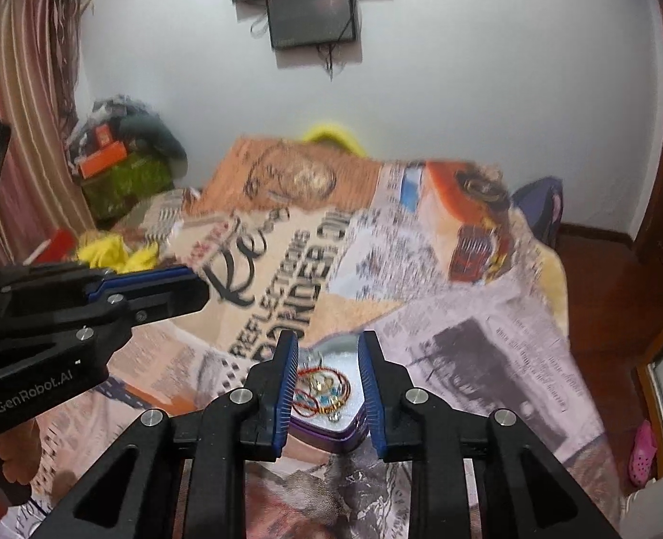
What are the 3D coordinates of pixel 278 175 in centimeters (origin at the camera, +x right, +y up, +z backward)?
(-11.9, 21.3, -63.9)

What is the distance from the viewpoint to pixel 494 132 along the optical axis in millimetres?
1168

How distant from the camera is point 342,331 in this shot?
1.002ft

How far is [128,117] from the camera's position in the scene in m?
1.201

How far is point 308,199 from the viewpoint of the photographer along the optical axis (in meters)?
0.610

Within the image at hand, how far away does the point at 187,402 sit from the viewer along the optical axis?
0.723 feet

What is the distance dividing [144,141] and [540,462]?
6.042 feet

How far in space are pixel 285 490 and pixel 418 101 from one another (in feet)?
4.758

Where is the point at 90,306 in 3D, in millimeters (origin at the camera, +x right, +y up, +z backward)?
(-93, -15, -85)

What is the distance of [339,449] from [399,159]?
55.81 inches

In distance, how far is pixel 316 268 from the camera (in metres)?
0.379

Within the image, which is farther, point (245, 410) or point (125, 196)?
point (125, 196)

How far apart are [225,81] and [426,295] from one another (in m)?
1.525

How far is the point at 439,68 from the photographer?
104.7 cm

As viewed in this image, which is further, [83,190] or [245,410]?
[83,190]

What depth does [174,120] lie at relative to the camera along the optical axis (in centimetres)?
141.7

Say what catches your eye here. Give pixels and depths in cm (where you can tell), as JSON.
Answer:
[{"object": "blanket", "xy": [453, 335], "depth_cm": 27.5}, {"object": "pink shoe", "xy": [643, 454]}, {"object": "small purple tin", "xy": [329, 438], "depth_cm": 18.0}]

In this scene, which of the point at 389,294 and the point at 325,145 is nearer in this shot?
the point at 389,294
